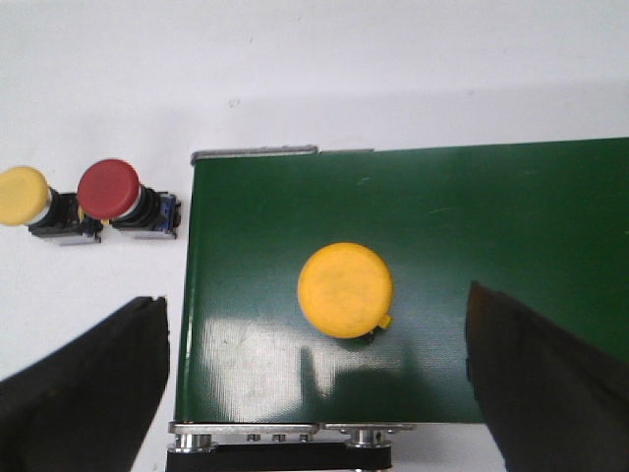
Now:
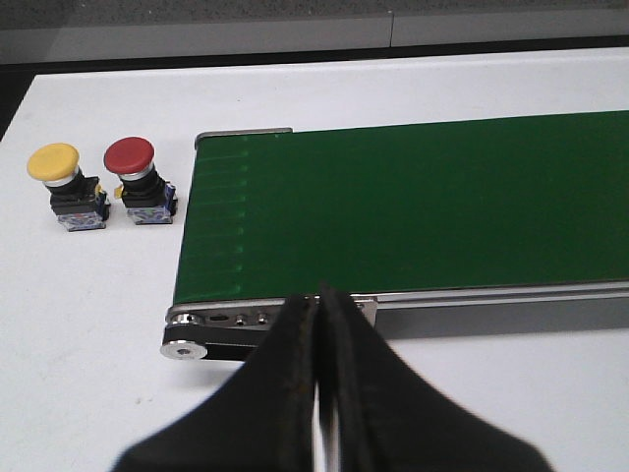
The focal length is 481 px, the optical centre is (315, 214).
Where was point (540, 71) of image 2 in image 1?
out of view
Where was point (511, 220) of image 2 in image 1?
[607, 320]
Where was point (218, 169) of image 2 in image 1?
[221, 213]
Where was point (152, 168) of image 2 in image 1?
[141, 197]
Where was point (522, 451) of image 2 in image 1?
on the gripper
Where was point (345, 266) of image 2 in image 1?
[381, 379]
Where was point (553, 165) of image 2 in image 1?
out of view
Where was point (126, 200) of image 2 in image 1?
[117, 227]
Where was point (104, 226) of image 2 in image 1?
[99, 241]
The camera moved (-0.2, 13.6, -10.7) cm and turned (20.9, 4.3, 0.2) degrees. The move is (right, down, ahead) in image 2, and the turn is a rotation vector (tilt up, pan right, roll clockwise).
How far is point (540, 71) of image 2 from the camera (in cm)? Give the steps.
Match in image 1: out of view, so can't triangulate
Depth ~ 53.3 cm
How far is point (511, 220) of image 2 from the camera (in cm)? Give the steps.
Match in image 1: (607, 320)
Lens distortion: small
Without the rotation = (607, 320) rotated by (-20.9, -4.3, -0.2) degrees = (602, 519)
Parallax in y = 519 - 220 = 299 px
Pixels from centre = 519 - 214 = 305 px
Depth = (focal length * move down - pixels from centre * move ahead) / parallax = (481 * 13.6 - 305 * (-10.7)) / 299 = (6541.6 - (-3263.5)) / 299 = 9805.1 / 299 = 32.8 cm
